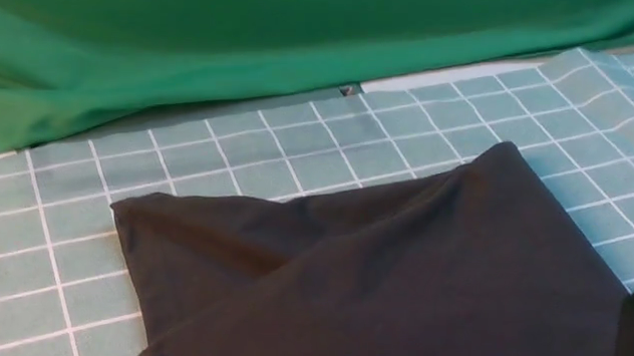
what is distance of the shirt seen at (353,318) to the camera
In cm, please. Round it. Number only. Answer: 58
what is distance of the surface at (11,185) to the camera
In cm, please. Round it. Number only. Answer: 69
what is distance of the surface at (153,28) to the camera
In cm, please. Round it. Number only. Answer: 76
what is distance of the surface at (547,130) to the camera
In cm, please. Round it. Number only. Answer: 81
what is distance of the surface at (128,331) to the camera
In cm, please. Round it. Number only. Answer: 60
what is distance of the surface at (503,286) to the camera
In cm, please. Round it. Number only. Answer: 63
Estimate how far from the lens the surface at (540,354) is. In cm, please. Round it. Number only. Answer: 59
